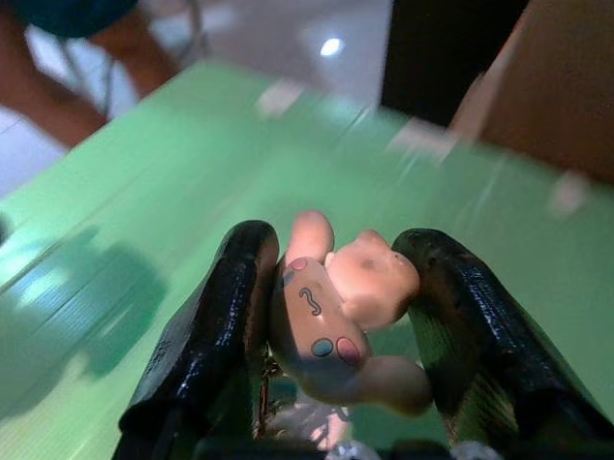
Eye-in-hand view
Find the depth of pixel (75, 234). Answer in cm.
30.9
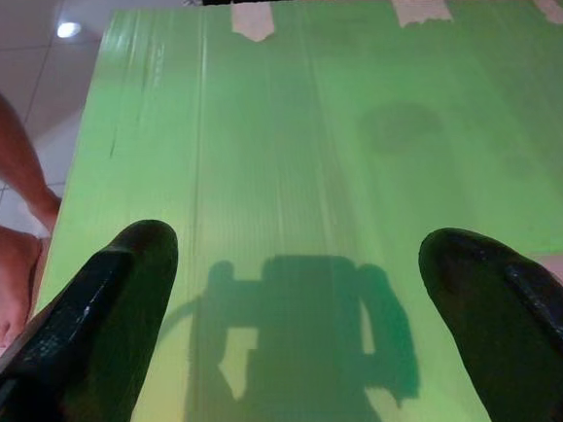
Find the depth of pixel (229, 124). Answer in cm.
29.4
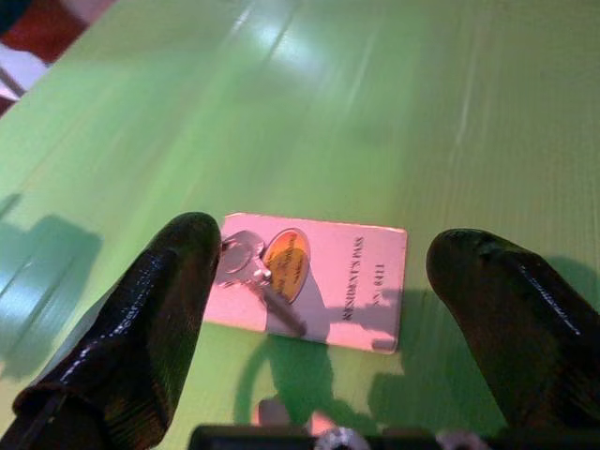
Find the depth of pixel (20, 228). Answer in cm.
21.6
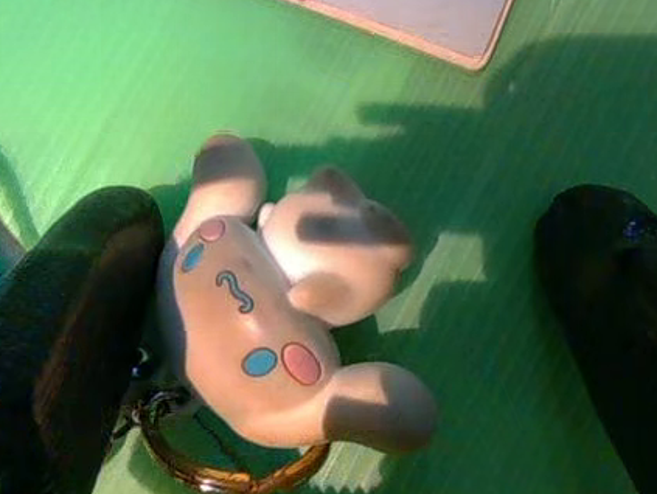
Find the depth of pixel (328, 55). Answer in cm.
10.9
